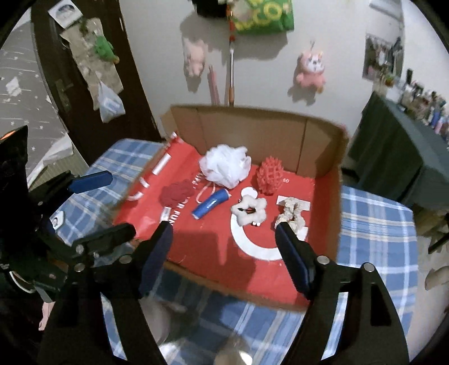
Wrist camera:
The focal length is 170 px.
1. Suppose the image is cut down the middle and the two halves trade places. Would the part of the blue plaid cloth at (364, 240) then sit in the right-hand half?
no
2. Pulling the blue plaid cloth at (364, 240) to centre it in the picture: is the leading edge its right or left side?
left
